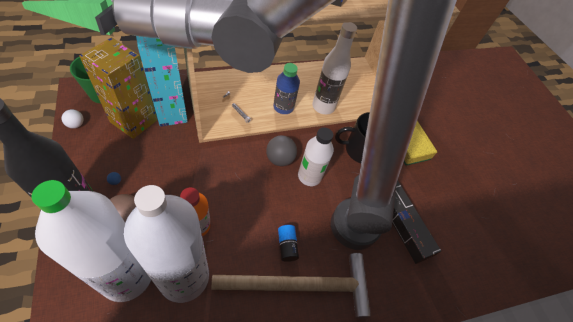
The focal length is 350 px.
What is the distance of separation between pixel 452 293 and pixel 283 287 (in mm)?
329

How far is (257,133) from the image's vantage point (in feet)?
2.666

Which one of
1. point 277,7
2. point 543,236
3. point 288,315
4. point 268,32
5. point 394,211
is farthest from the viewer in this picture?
point 543,236

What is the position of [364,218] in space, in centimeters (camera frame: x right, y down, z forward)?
(13.2, 9.7, 59.4)

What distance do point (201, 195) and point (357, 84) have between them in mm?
545

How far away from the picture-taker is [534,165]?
87.5cm

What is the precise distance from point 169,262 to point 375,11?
53.0 centimetres

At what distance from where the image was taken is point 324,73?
30.46 inches

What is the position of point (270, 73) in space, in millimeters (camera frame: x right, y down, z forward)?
(-43, -229, 918)

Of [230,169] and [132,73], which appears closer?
[132,73]

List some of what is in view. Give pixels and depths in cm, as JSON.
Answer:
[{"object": "bottle", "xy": [87, 240], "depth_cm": 39.5}, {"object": "box", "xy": [163, 80], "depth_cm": 68.4}]

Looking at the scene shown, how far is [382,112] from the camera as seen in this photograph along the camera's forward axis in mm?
412

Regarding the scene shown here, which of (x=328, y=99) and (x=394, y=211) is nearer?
(x=394, y=211)

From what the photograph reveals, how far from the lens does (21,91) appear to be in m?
1.786

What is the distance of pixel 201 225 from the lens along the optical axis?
2.053 feet

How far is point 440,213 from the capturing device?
0.764 m

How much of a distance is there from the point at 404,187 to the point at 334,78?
290 mm

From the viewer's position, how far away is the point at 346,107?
88.8cm
